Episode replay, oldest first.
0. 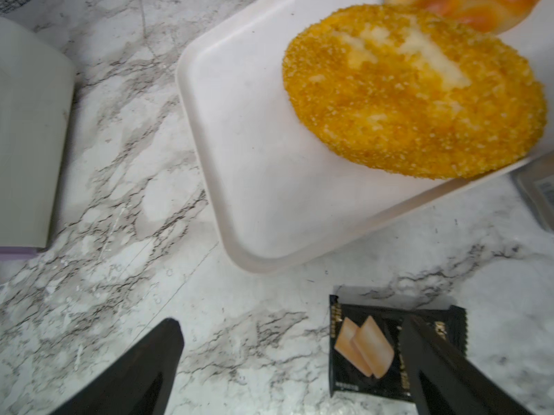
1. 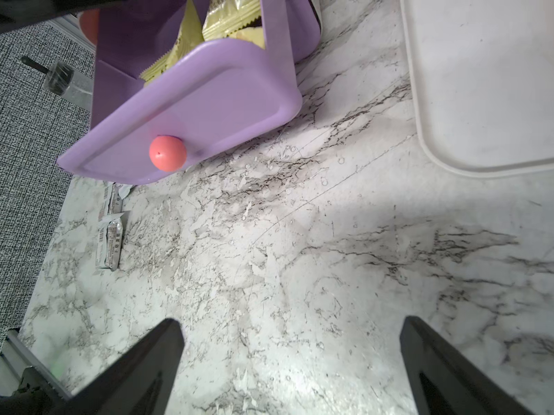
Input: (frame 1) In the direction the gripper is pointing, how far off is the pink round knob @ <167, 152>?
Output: 9.1 cm
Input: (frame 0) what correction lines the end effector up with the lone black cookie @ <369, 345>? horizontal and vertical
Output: right by 4.7 cm and down by 4.6 cm
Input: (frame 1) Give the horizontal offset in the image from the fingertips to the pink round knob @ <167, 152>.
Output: left by 8.4 cm
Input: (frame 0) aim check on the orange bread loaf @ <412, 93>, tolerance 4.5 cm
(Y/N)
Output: N
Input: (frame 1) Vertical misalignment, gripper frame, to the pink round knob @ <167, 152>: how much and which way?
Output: up by 4.5 cm
